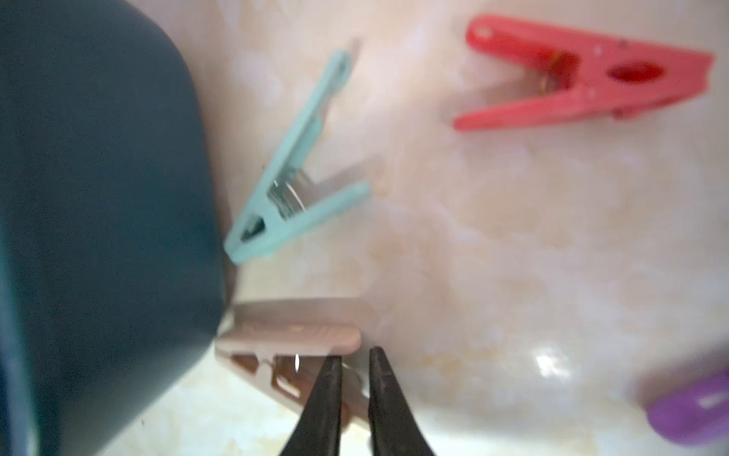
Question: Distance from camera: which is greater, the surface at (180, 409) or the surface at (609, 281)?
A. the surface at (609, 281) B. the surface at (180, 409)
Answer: B.

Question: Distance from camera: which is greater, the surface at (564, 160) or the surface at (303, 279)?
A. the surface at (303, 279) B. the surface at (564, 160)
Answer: A.

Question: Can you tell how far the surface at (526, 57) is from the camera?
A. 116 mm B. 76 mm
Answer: B.

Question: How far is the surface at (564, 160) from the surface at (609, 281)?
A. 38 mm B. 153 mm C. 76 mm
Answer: A.

